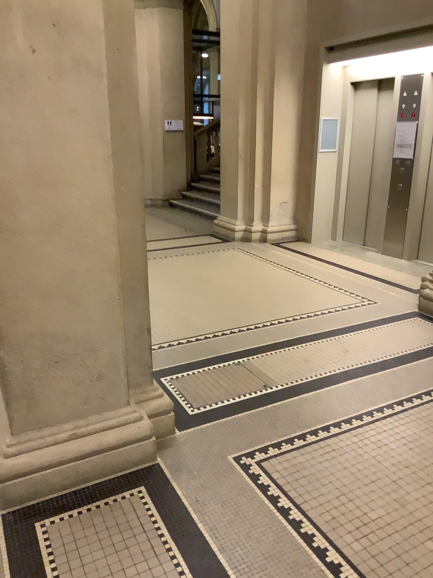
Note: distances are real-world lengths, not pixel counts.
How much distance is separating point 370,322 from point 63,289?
9.44ft

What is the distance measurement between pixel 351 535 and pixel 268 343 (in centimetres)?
189

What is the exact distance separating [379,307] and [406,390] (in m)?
1.57

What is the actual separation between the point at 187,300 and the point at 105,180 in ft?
8.59

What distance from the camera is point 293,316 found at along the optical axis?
4285 mm

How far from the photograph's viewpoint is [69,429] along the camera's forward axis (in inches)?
87.3

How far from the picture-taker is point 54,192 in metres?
1.93

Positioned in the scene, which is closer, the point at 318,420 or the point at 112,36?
the point at 112,36

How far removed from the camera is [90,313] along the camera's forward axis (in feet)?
7.06

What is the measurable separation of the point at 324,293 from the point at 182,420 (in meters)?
2.56

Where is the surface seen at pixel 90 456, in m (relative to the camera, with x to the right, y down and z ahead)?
(-0.58, 0.81, 2.23)

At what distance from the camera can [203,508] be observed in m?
2.08

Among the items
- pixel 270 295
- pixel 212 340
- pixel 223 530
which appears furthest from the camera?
pixel 270 295

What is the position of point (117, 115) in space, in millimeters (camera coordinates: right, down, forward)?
(-432, -736, 2109)

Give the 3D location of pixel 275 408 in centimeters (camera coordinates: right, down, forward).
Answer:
(35, 75, 285)

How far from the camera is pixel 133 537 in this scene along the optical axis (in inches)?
76.1

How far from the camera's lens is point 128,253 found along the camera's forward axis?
2.28 metres

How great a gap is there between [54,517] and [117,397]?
0.57m

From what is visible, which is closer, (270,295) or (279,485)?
(279,485)

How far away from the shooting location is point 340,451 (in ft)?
8.03

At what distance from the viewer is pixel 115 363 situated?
89.6 inches

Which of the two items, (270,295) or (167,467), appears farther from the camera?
(270,295)

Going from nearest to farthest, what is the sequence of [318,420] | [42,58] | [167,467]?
[42,58]
[167,467]
[318,420]
